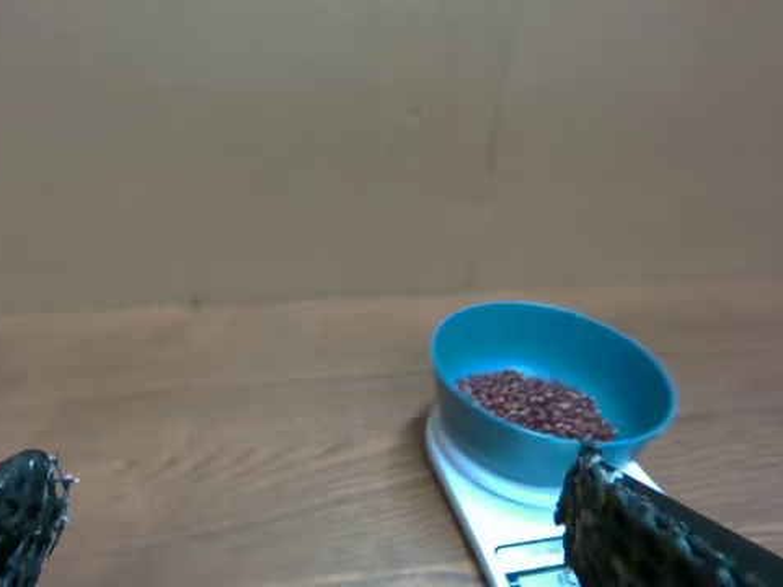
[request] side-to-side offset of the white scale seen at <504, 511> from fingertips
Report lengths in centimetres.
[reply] right 13.0cm
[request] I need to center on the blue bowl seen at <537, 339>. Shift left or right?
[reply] right
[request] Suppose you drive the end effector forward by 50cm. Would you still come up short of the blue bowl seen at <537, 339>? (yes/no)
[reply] no
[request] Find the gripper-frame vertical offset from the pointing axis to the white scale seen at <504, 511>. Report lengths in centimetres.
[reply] down 22.2cm
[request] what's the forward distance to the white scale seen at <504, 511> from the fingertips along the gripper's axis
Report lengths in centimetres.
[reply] approximately 19.2cm
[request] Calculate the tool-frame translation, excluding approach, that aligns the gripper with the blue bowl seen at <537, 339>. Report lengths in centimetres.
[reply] right 19.2cm, then down 16.5cm
